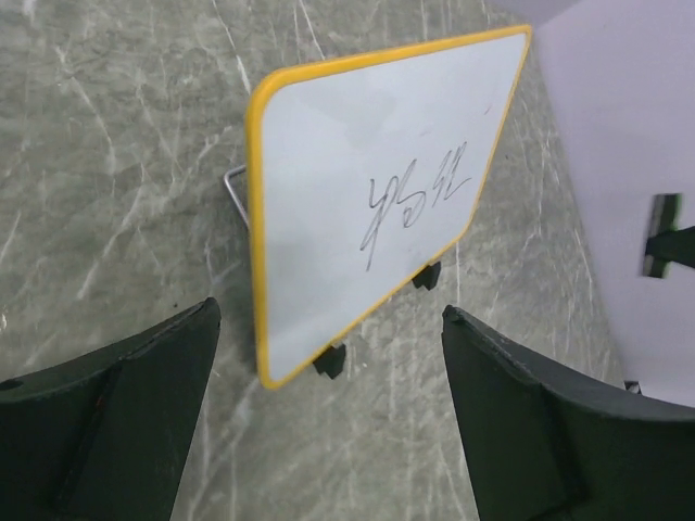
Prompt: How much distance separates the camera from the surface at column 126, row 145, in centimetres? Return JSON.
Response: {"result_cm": 28.1}

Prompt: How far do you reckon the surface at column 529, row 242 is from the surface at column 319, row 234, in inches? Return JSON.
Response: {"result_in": 18.5}

